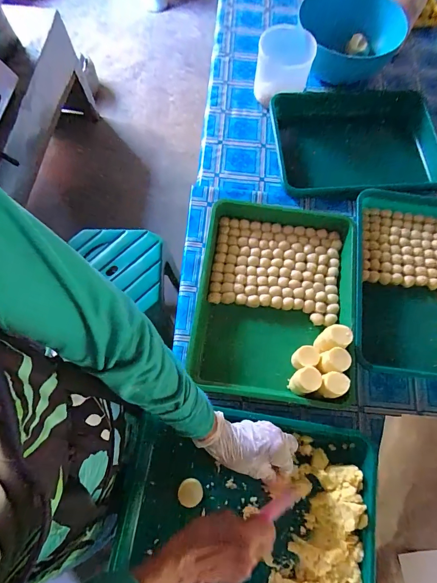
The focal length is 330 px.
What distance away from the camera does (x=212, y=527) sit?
372 mm

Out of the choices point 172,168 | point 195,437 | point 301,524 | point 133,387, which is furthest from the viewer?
point 172,168

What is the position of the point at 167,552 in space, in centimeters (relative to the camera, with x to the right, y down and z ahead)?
(-5.8, 29.9, 35.0)

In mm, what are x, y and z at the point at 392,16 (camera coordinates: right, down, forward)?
(385, -600, 803)

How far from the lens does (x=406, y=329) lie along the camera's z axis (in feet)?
1.970

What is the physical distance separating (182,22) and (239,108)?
1.413m

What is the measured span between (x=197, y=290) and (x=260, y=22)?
755 mm

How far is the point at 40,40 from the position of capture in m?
1.239

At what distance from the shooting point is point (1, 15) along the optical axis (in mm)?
1199

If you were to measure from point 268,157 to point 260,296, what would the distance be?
38.1 cm

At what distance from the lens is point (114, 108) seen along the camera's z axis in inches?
66.31

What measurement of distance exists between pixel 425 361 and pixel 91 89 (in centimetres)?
178.0

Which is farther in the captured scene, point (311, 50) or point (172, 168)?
point (172, 168)

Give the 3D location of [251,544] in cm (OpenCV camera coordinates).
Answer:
(3.8, 29.6, 35.7)

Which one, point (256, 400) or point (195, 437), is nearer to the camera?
point (195, 437)

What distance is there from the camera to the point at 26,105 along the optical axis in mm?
1170

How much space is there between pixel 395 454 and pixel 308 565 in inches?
7.95

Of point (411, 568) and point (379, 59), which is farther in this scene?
point (379, 59)

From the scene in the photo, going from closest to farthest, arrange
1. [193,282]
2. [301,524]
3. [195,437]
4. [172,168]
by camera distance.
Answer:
1. [195,437]
2. [301,524]
3. [193,282]
4. [172,168]

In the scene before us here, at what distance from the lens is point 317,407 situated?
529 millimetres

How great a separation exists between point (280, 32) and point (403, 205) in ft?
1.443

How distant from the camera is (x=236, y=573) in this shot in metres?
0.353

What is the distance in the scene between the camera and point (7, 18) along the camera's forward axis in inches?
48.48
